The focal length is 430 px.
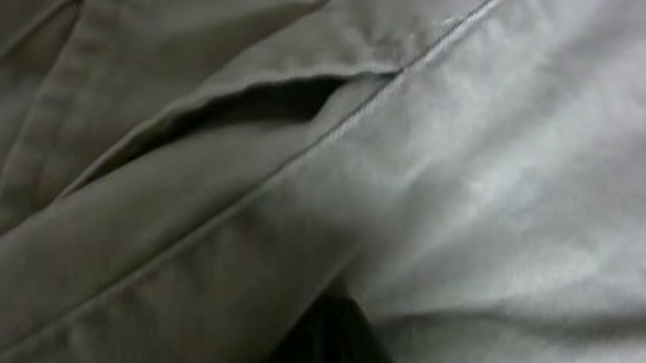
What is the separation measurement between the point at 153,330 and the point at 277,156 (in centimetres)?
5.1

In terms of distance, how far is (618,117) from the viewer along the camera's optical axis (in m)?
0.117

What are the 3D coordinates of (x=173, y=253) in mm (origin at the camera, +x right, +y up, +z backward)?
(-36, -17, -107)

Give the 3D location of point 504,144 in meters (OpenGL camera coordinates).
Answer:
(0.048, 0.010, -0.114)

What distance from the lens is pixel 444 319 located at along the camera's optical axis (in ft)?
0.355

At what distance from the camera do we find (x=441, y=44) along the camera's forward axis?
0.368ft

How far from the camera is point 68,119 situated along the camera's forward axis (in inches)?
4.46

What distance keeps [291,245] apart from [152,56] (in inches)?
2.49

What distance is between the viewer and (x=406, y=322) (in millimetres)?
107

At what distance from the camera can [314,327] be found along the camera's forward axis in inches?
3.06

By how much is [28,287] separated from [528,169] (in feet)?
0.422

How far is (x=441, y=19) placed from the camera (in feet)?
0.375

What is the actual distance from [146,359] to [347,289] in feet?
0.166

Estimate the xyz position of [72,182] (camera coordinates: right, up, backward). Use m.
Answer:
(-0.064, 0.000, -0.111)

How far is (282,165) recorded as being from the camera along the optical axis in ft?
0.356

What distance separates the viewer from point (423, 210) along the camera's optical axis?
10.9 centimetres

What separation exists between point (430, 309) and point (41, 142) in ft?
0.355

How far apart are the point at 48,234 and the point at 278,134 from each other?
2.42 inches
